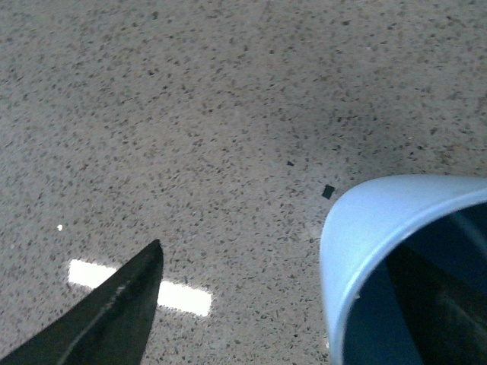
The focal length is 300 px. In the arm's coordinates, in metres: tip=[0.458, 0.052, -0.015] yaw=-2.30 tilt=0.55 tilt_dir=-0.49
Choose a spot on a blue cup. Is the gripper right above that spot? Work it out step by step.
Blue cup: pixel (358, 236)
Where the gripper would land: (274, 226)
Offset right in the image ≈ 0.025 m
Offset up in the image ≈ 0.009 m (measured parallel to the ground, though from here the point appears below the landing spot)
Image right, in the arm's axes = (cos(yaw), sin(yaw)) = (cos(-2.30), sin(-2.30)) = (-0.666, -0.746)
Image up, in the arm's axes = (-sin(yaw), cos(yaw)) = (0.746, -0.666)
Move = offset right × image right + offset up × image up = 0.025 × (-0.666, -0.746) + 0.009 × (0.746, -0.666) = (-0.010, -0.025) m
Target = tip + move = (0.458, 0.052) + (-0.010, -0.025) = (0.448, 0.027) m
Distance to move = √((-0.010)² + (-0.025)²) = 0.027 m
Lined up (within 0.02 m)? 0.027 ≥ 0.02, so no
